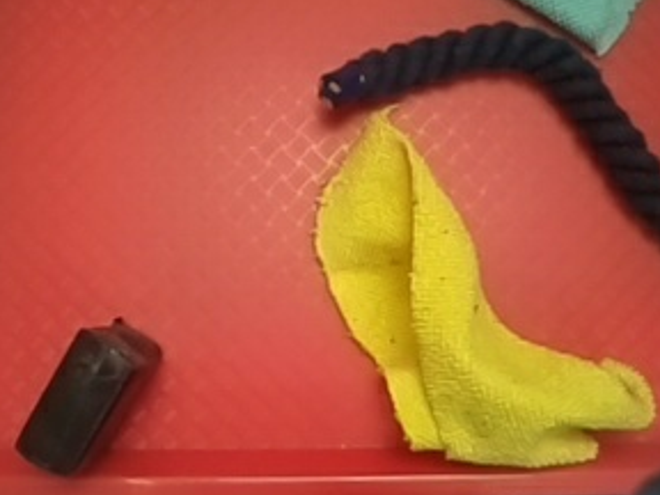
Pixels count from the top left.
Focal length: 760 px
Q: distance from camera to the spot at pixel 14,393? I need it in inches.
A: ~11.2 inches
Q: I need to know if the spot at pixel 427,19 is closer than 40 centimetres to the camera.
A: Yes
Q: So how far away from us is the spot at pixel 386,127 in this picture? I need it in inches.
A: ~11.0 inches
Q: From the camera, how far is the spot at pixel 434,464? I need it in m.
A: ~0.271 metres
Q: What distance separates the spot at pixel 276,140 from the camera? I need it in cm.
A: ~30.0 centimetres
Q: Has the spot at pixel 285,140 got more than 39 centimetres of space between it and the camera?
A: No
